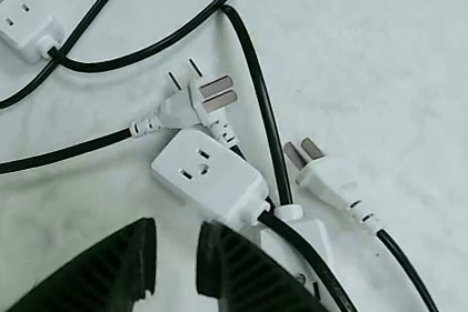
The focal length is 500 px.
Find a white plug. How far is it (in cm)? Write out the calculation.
Position in the image: (195, 167)
Edges: (197, 204), (233, 152)
Span in the image = sqrt((233 - 197)^2 + (204 - 152)^2) = 63 px
Physical span ≈ 2.8 cm
Depth = focal length * physical span / span in the image = 500 * 2.8 / 63 = 22.2 cm
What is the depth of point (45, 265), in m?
0.249
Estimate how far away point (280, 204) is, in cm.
21.9
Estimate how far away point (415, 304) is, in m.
0.204
